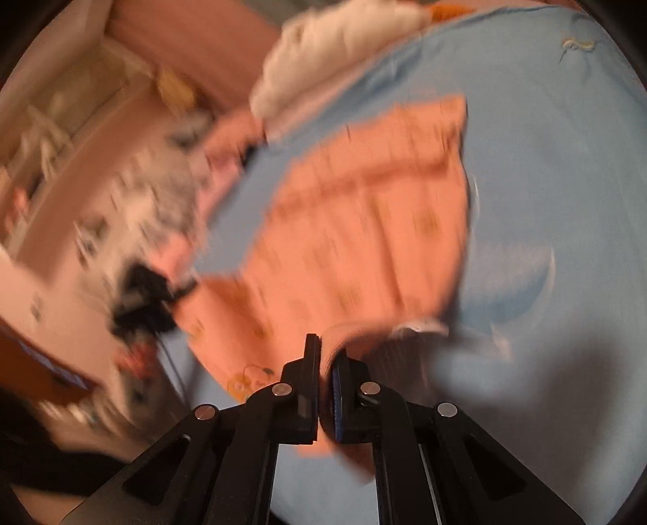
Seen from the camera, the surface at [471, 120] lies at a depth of 231 mm.
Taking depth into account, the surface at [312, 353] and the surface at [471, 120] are 330 mm apart.
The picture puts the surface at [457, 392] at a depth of 128 mm.
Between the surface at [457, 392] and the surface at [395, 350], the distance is 57 mm.
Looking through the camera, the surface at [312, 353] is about 104 mm away.
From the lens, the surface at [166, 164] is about 1278 mm away.
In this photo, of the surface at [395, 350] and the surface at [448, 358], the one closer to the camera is the surface at [448, 358].
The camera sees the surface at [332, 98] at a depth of 500 mm.
